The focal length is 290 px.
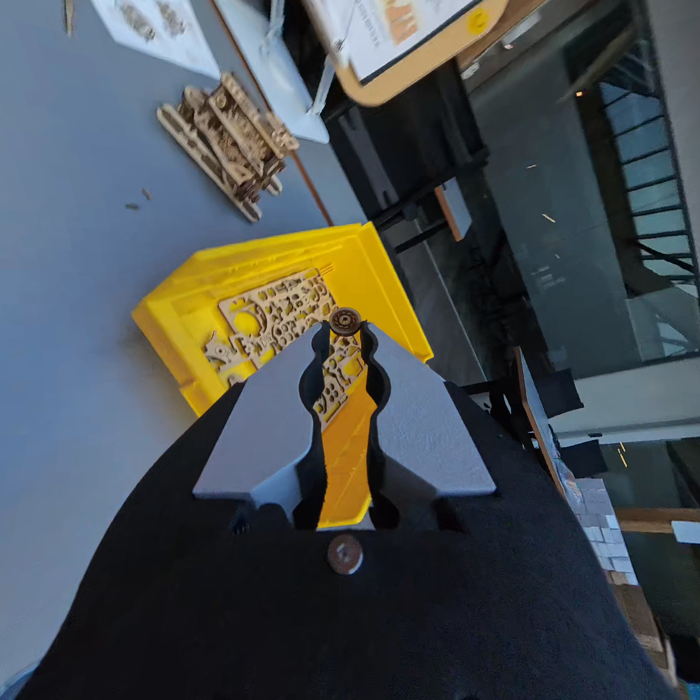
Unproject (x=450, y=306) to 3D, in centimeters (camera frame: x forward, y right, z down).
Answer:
(418.6, 142.6, -61.6)

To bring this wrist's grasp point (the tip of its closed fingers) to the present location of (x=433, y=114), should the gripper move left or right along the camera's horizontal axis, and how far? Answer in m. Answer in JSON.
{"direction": "right", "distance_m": 0.302}

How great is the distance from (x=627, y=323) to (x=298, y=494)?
493.1 centimetres

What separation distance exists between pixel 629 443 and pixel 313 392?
5857 mm

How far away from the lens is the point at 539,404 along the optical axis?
2.373m

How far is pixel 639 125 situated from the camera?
9.557ft

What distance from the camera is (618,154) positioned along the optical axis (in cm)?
305.2

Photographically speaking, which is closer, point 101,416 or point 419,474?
point 419,474

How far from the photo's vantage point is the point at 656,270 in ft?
10.824

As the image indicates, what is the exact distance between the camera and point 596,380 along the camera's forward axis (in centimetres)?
400.9

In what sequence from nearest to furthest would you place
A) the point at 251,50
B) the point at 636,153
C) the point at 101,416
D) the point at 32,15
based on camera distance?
the point at 101,416
the point at 32,15
the point at 251,50
the point at 636,153

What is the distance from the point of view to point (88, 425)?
0.190 meters

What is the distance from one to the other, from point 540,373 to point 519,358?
2.565m

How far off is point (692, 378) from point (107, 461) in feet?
17.990

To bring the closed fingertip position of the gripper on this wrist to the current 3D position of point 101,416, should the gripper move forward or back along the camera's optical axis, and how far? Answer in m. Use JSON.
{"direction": "forward", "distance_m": 0.043}

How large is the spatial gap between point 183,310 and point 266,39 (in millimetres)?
586

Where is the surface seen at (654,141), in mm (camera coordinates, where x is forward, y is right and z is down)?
(2909, 3014, -2064)

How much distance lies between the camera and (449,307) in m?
4.108

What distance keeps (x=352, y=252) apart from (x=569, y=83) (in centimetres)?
429.8

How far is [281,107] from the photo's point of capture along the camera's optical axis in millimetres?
495

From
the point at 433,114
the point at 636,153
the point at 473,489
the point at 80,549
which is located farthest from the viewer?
the point at 636,153

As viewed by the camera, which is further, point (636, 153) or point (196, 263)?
point (636, 153)

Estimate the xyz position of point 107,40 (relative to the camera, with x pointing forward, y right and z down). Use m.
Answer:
(0.280, -0.232, -0.295)

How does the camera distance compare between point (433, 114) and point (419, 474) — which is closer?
point (419, 474)

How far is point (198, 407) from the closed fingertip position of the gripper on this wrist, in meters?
0.137

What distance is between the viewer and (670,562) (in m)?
4.194

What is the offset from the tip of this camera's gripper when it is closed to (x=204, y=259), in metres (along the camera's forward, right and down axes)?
(0.022, -0.085, -0.041)
